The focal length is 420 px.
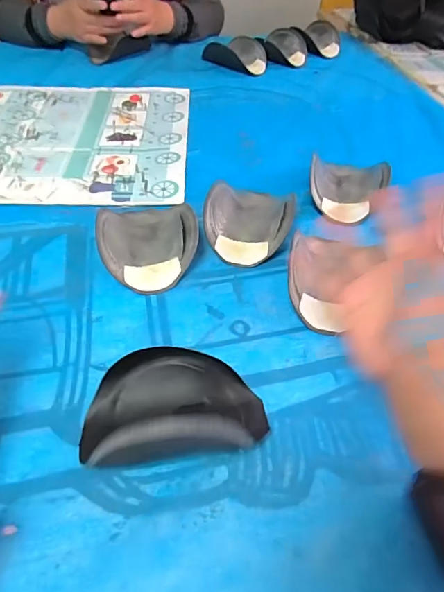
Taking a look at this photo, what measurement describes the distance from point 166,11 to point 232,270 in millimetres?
793

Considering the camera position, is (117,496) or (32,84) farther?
(32,84)

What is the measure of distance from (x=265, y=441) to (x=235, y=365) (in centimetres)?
8.0

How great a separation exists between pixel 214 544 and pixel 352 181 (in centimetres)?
50.9

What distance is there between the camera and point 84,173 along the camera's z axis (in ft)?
2.113

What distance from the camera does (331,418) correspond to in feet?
1.240

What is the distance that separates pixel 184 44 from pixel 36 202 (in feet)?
2.391

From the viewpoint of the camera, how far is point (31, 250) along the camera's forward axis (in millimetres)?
520

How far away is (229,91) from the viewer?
2.861 ft

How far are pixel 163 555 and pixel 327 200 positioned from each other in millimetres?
462

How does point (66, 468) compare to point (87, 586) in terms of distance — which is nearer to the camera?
point (87, 586)

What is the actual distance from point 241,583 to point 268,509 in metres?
0.053

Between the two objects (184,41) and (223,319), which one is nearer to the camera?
(223,319)

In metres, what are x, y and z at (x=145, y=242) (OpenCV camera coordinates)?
(-0.094, -0.065, 0.516)

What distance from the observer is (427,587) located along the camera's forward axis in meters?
0.292

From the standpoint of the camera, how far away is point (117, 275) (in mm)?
472

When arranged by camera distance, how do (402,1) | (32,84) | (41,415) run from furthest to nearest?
1. (402,1)
2. (32,84)
3. (41,415)

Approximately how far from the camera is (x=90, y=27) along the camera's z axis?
92.1 cm

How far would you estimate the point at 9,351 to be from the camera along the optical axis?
41.6 cm

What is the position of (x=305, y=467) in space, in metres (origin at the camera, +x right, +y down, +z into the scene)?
(0.069, 0.141, 0.347)

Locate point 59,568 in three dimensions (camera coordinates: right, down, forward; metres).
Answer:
(-0.115, 0.193, 0.298)

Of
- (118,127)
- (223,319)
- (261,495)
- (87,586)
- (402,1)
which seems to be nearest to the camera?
(87,586)

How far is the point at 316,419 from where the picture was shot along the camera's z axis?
37.7 cm
